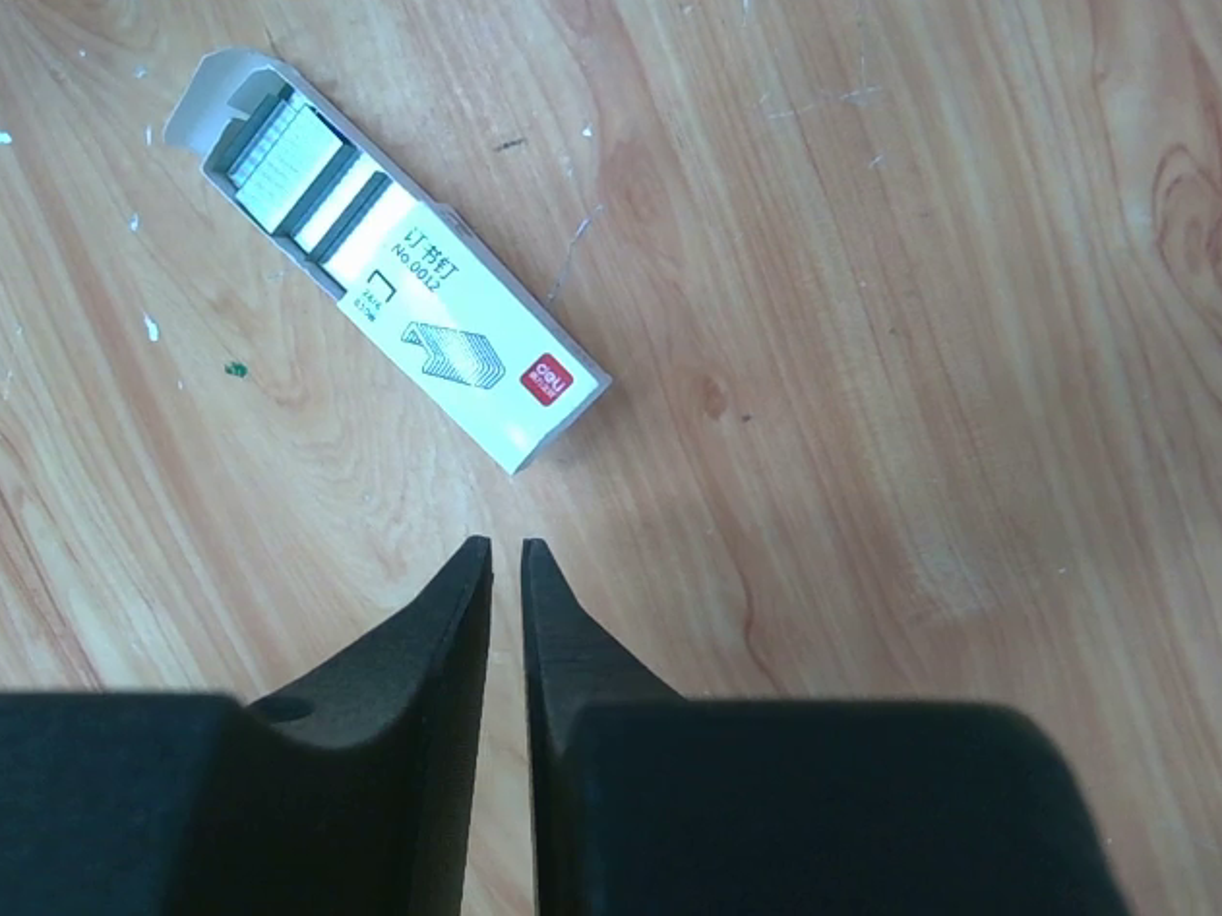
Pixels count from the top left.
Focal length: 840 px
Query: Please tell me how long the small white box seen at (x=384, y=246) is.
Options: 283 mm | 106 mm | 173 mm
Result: 106 mm
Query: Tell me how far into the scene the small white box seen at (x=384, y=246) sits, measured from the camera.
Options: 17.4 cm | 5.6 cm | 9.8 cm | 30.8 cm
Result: 17.4 cm
